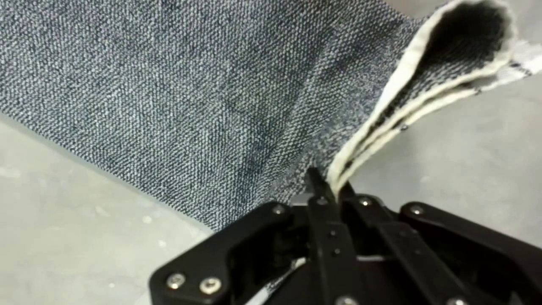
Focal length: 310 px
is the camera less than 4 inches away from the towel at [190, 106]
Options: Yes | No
No
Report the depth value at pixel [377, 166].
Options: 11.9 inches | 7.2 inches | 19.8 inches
11.9 inches
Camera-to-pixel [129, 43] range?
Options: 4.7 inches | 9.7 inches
9.7 inches
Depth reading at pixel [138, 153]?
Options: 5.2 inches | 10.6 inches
10.6 inches
